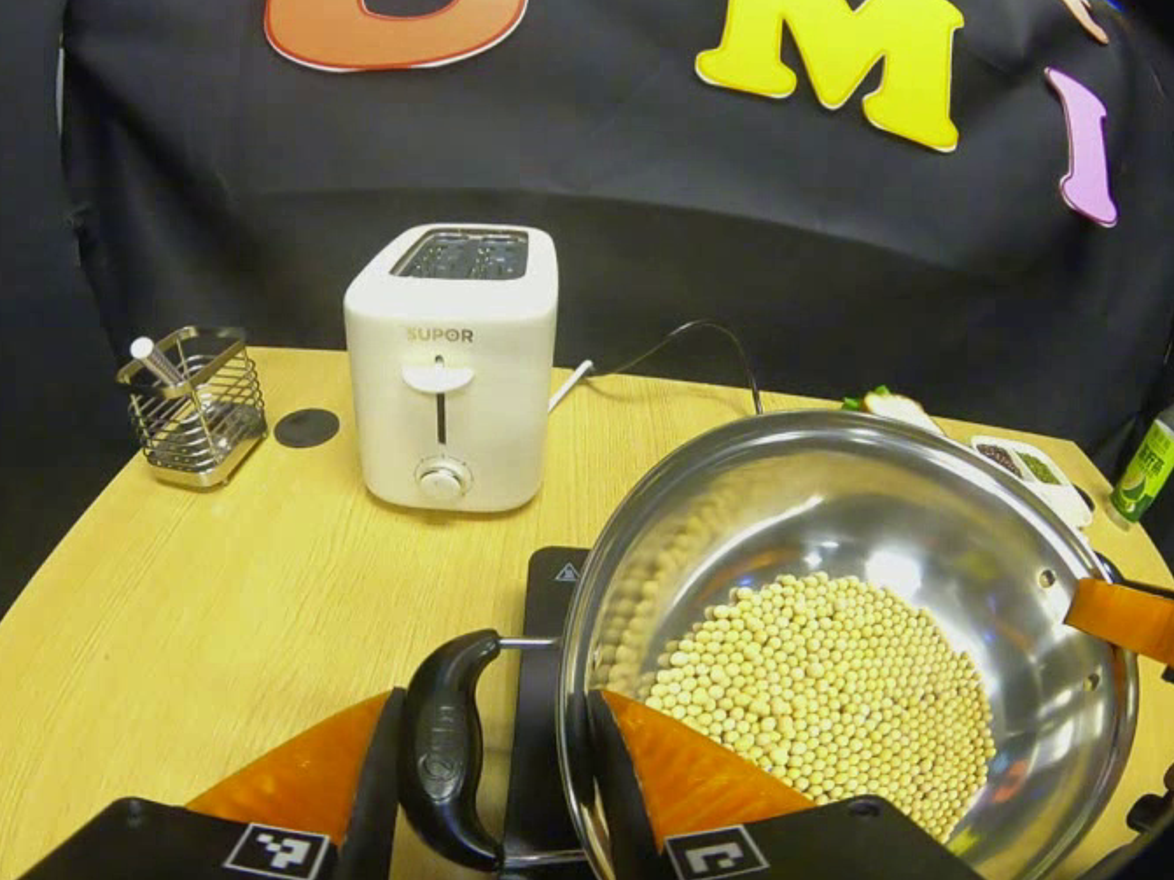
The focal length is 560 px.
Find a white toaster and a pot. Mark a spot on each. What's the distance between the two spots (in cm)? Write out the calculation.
White toaster: at (454, 298), depth ≈ 26.4 cm
Pot: at (842, 494), depth ≈ 21.3 cm
Difference in the image plane ≈ 20.3 cm
Depth difference = 26.4 - 21.3 = 5.1 cm
Total distance = √(difference in the image plane² + depth difference²) = √(20.3² + 5.1²) = 20.9 cm
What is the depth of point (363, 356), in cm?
28.2
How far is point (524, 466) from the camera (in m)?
0.331
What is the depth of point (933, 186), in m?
0.452
